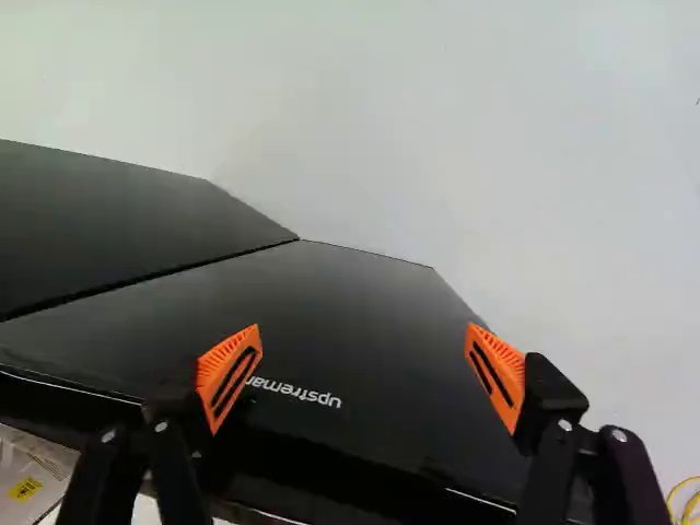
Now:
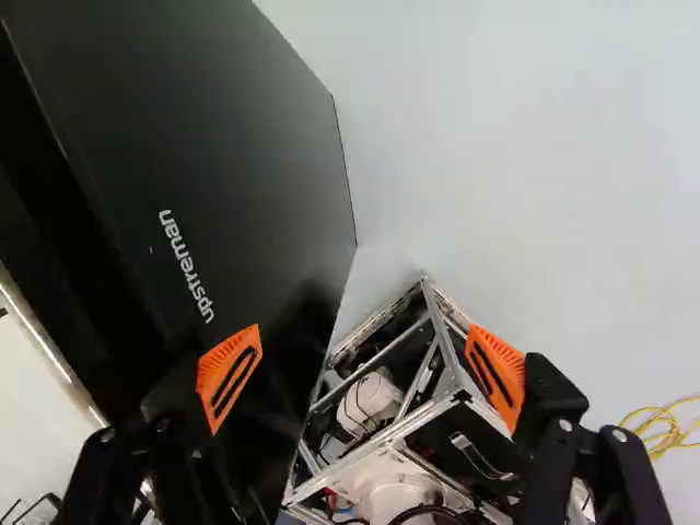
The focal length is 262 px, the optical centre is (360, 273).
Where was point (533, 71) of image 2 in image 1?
[468, 201]
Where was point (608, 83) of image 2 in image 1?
[537, 197]
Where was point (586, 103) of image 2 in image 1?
[522, 216]
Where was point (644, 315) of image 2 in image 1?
[649, 388]
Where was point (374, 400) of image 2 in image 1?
out of view
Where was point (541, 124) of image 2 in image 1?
[488, 237]
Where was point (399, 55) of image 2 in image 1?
[357, 207]
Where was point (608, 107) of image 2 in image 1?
[543, 215]
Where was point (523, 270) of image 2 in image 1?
hidden
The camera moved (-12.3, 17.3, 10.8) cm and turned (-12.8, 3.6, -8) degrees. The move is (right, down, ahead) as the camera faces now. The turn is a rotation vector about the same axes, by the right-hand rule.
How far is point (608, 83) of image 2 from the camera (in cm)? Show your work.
In image 1: (537, 197)
Lens distortion: too large to triangulate
Estimated depth ~ 67.7 cm
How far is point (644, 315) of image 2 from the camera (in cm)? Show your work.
In image 1: (649, 388)
Lens distortion: too large to triangulate
Estimated depth ~ 92.1 cm
